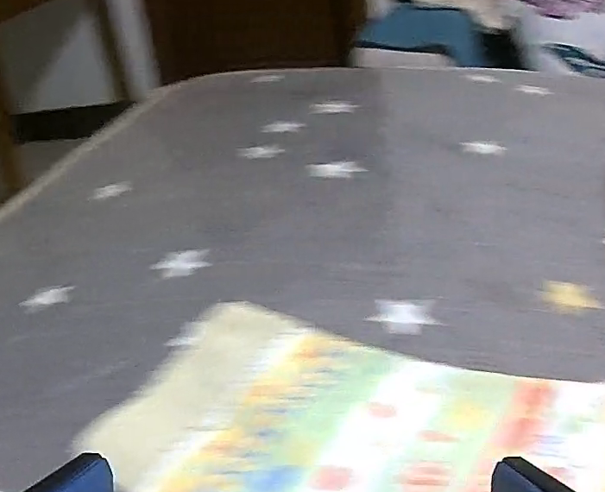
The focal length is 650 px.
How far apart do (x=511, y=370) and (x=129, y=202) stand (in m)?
0.279

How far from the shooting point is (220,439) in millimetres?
224

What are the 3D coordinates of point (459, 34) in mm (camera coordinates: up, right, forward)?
(442, 321, 1251)

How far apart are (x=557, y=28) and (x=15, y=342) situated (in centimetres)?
138.9

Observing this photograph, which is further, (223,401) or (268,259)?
(268,259)

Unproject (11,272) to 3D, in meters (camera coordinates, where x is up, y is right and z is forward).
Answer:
(-0.013, -0.178, 0.365)

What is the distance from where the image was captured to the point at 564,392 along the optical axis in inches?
8.48

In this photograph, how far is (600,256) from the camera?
297mm

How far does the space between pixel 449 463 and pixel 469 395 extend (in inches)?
1.23

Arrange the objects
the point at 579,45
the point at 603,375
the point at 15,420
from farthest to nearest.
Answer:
the point at 579,45 > the point at 15,420 > the point at 603,375

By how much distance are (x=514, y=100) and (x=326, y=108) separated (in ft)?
0.504

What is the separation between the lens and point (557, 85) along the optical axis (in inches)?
20.21

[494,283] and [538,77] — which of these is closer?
[494,283]

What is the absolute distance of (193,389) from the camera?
0.813ft

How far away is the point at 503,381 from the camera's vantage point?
226 mm

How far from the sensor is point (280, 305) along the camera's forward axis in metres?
0.299

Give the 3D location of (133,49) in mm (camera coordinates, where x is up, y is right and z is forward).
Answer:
(774, -653, 2366)

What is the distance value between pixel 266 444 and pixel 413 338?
0.082 meters

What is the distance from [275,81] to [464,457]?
1.550 feet

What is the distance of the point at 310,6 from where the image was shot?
2173 mm

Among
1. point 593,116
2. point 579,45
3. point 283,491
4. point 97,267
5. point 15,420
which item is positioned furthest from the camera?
point 579,45

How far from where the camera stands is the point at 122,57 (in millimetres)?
2396

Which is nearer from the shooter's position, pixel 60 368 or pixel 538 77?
pixel 60 368
